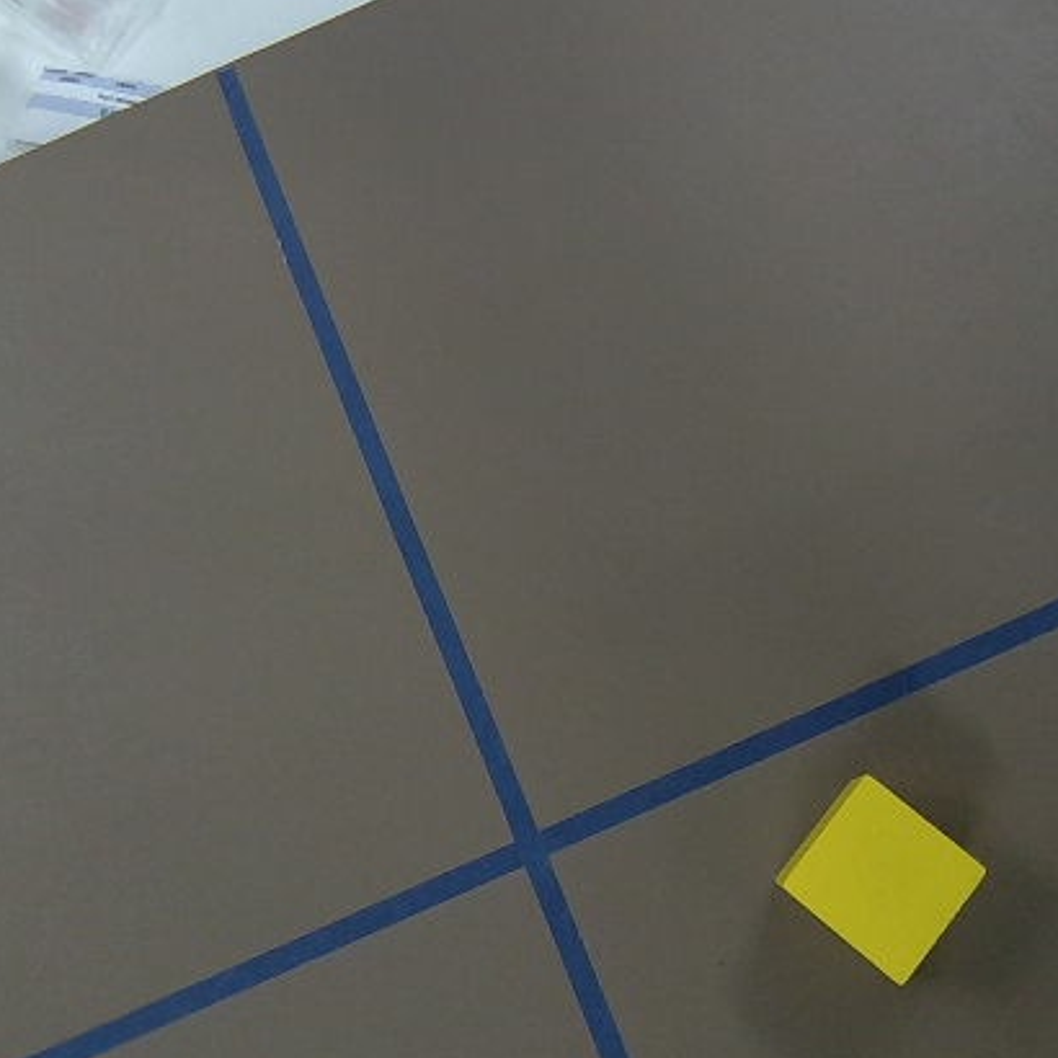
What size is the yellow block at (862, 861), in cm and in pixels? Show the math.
Actual size ~ 5.3 cm
Edges: (818, 825), (944, 928)
Size in pixels = sqrt((944 - 818)**2 + (928 - 825)**2) = 163 px
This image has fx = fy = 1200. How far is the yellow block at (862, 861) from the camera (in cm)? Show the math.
Depth = focal length * actual size / size in pixels = 1200 * 5.3 / 163 = 39.0 cm
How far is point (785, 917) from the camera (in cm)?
45.8
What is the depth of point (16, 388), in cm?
55.5
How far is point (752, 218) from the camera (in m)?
0.536
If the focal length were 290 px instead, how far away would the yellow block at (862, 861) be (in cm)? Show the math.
Depth = focal length * actual size / size in pixels = 290 * 5.3 / 163 = 9.4 cm
